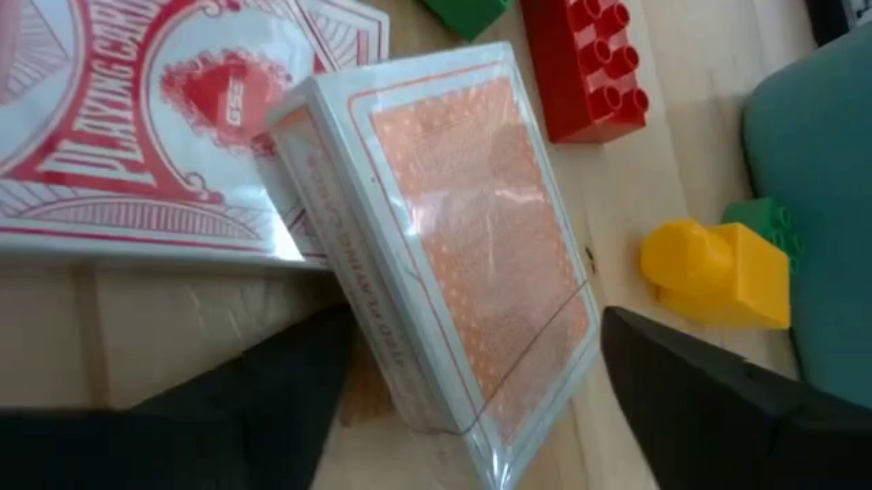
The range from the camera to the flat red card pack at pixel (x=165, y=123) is 3.0 in.
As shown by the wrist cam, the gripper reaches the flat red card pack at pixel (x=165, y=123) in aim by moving up.
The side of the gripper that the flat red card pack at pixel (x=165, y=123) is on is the left.
